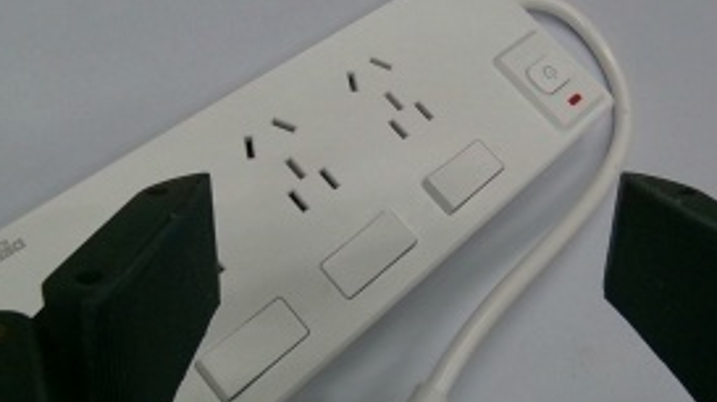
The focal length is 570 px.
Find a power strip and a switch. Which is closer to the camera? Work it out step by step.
Power strip: at (376, 145), depth ~ 18.8 cm
Switch: at (253, 348), depth ~ 15.5 cm
Depths: 15.5 < 18.8
Closer to the camera: switch
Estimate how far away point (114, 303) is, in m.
0.069
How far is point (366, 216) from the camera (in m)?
0.178
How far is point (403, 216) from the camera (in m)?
0.181
